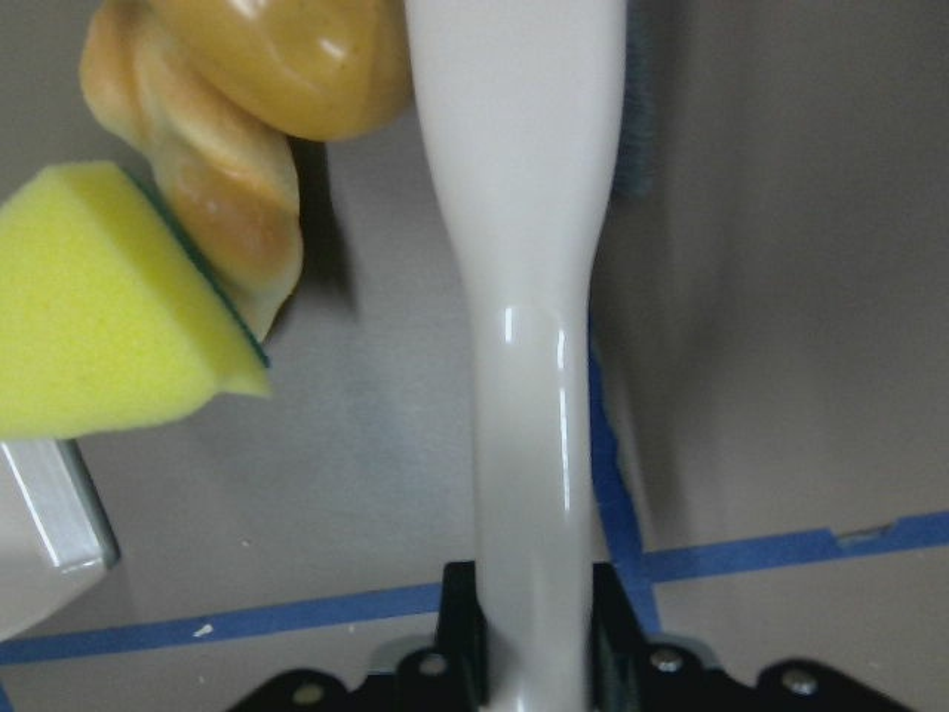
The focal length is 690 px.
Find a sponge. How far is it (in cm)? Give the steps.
Pixel: (120, 340)
Edges: (124, 174), (135, 426)
Size in the image = √((135 - 124)² + (426 - 174)²) = 252 px
Physical size ≈ 5.6 cm
Distance = focal length × physical size / size in the image = 690 × 5.6 / 252 = 15.3 cm
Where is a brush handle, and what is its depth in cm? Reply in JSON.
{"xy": [519, 77], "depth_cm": 12.0}
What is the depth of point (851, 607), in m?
0.19
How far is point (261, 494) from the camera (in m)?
0.21
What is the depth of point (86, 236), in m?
0.14
